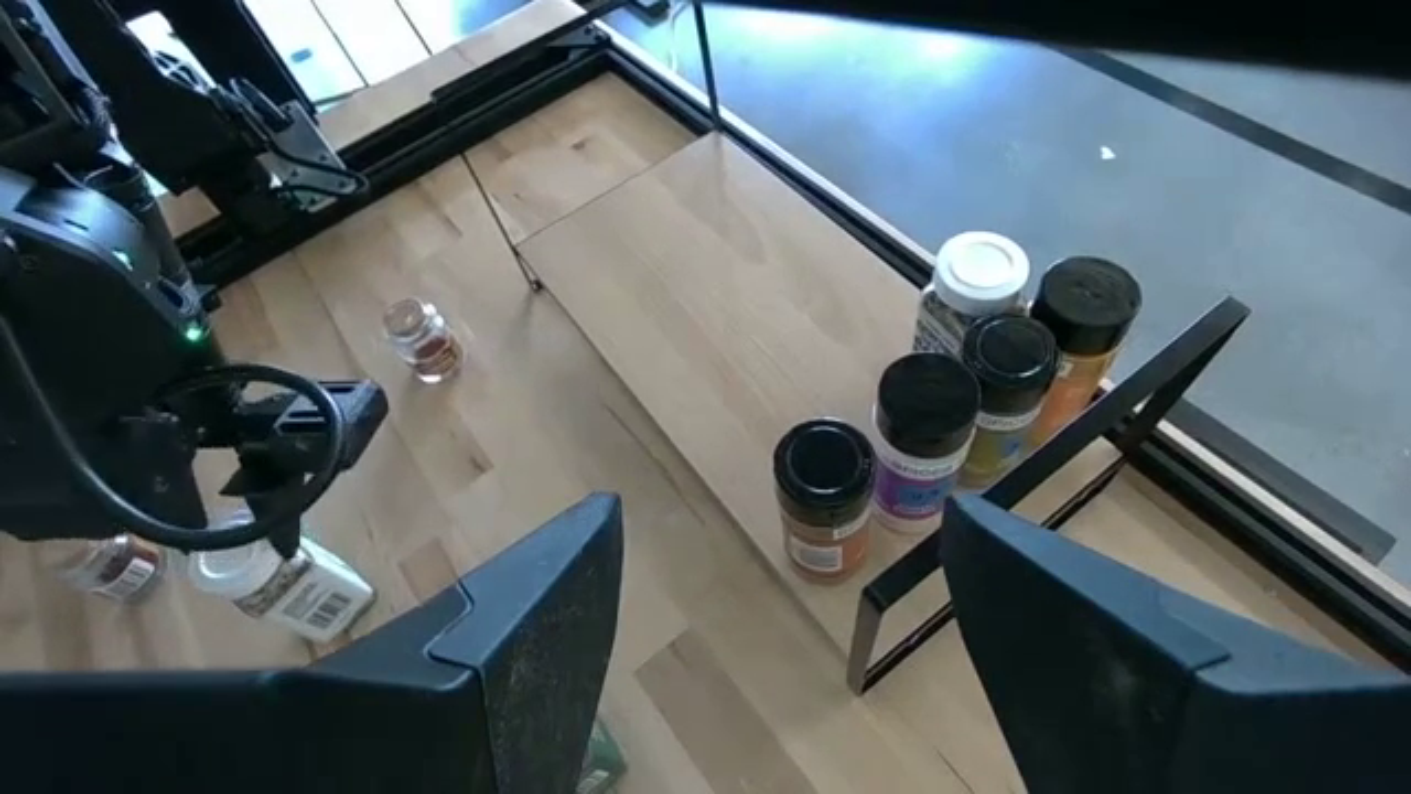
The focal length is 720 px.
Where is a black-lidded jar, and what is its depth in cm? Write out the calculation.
Pixel: (929, 389)
Edge pixels: (880, 443), (968, 443)
Apparent span = 968 - 880 = 88 px
Real span ≈ 3.8 cm
Distance = focal length × real span / apparent span = 720 × 3.8 / 88 = 31.1 cm
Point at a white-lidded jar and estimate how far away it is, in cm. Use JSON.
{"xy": [305, 594], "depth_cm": 41.6}
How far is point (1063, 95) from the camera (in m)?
1.813
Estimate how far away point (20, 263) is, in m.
0.212
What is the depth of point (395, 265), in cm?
63.6
